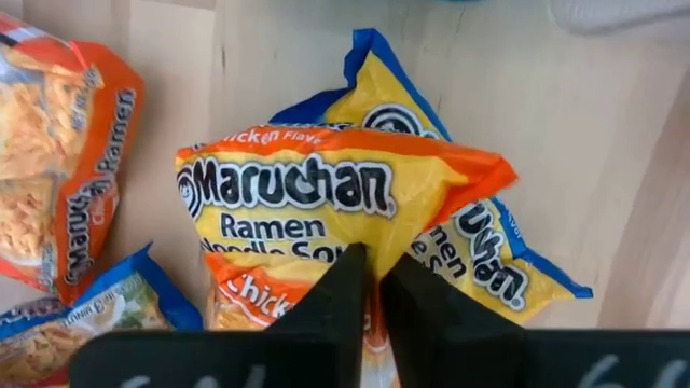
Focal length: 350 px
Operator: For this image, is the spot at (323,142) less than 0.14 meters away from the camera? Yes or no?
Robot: Yes
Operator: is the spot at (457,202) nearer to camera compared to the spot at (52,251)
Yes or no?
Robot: Yes
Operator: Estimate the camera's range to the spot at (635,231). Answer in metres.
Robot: 0.166
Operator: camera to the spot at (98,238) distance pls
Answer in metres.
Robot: 0.167
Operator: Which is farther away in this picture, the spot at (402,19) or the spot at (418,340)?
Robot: spot at (402,19)
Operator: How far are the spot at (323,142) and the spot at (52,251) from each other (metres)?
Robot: 0.138
